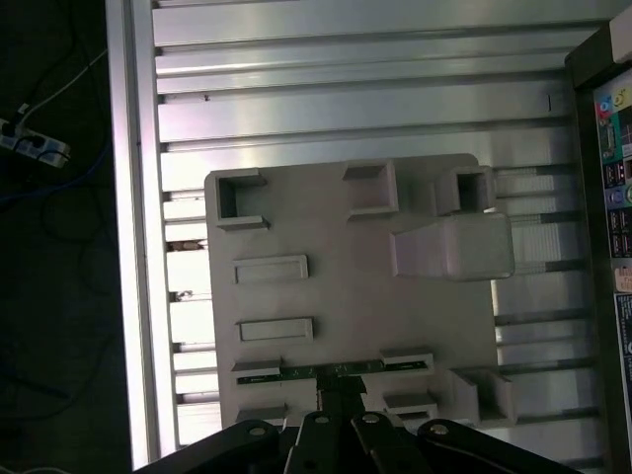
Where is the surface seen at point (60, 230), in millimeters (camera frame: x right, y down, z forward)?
(-735, -36, 1123)

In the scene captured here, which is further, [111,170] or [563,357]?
[111,170]

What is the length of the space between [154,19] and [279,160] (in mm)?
157

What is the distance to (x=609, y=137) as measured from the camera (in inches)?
11.33

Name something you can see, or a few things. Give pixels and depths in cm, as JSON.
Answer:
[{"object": "ribbed aluminium table", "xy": [347, 89], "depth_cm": 31.8}, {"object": "grey fixture plate", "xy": [347, 276], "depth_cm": 30.3}]

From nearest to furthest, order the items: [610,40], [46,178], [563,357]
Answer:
[610,40] < [563,357] < [46,178]

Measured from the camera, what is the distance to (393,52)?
320 millimetres

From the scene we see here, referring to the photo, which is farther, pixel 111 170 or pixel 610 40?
pixel 111 170

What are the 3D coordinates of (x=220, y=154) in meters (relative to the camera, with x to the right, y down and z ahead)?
(-0.075, -0.071, 0.313)

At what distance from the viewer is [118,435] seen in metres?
1.10

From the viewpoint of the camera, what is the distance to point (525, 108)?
1.048 feet

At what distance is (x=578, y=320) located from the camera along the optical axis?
0.31m

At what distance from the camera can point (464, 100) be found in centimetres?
31.9

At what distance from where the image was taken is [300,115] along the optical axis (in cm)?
31.6

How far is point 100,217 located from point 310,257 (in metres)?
1.04

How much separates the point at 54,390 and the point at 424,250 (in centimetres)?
126.7

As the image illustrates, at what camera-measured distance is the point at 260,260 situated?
29.1 centimetres

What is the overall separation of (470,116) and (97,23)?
128.5 cm
